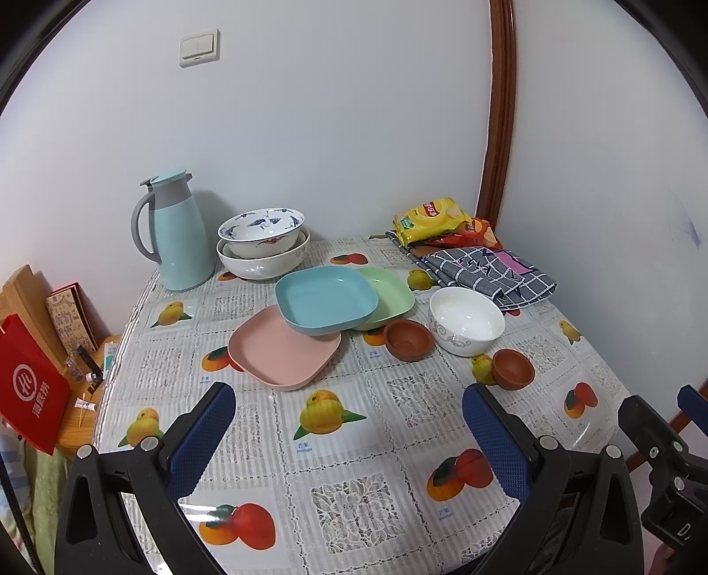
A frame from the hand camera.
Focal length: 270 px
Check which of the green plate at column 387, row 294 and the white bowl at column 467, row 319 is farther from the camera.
The green plate.
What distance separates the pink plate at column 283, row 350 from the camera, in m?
0.381 m.
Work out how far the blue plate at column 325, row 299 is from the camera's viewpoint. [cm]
42.5 cm.
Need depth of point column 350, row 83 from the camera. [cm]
47.2 cm.
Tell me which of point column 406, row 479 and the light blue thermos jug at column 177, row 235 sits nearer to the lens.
Point column 406, row 479.
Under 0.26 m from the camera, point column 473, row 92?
No.
